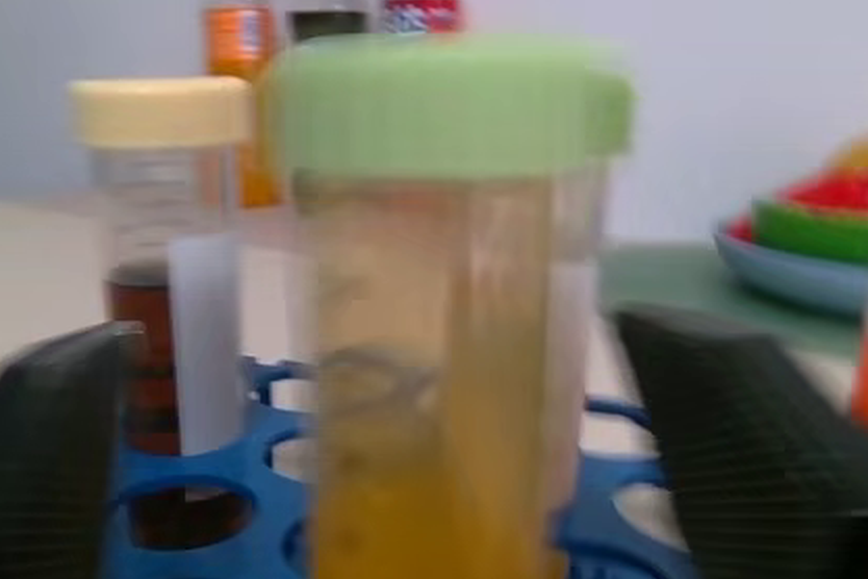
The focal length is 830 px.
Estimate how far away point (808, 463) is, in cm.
6.9
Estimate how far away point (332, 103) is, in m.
0.08
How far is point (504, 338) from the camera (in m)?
0.08
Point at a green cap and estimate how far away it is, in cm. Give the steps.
Location: (375, 105)
Edges: (449, 36), (449, 178)
Size in the image = 178 − 36 = 142 px
Real size ≈ 1.3 cm
Depth = focal length × real size / size in the image = 830 × 1.3 / 142 = 7.6 cm
